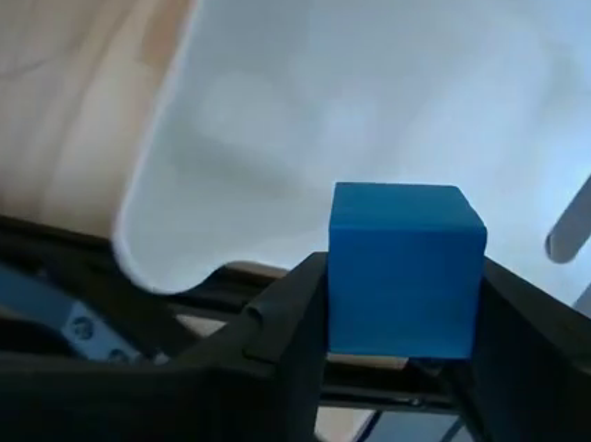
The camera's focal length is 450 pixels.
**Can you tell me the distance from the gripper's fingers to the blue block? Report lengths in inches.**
0.8

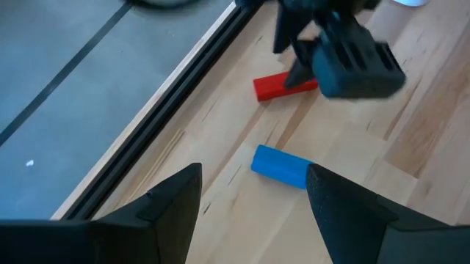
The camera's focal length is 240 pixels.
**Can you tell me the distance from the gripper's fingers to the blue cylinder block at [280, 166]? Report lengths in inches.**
5.5

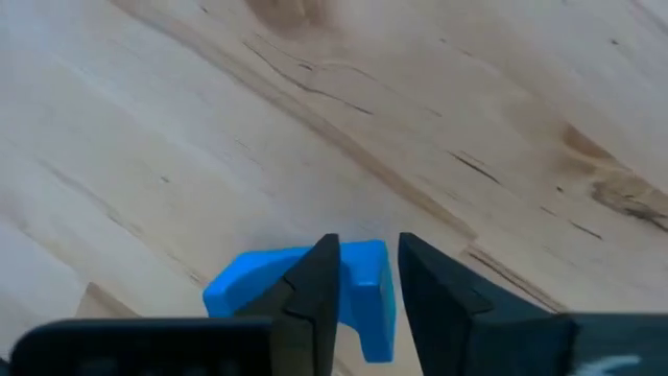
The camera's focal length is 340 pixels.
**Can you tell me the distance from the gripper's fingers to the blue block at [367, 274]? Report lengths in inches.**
0.4

